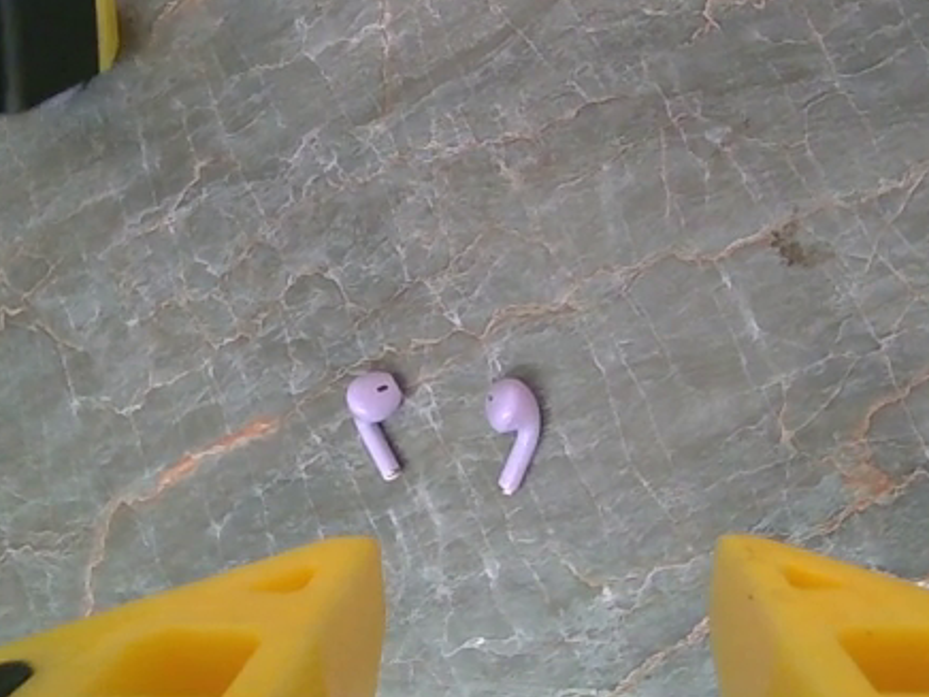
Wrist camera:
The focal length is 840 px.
1. How far ahead of the fingertips, along the approach axis, is the lavender earbud at [514, 410]?
1. 240 millimetres
2. 127 millimetres
3. 67 millimetres
2
2. Where does the lavender earbud at [514, 410] sit laterally compared with the fingertips? In mm, please.
9 millimetres to the left.
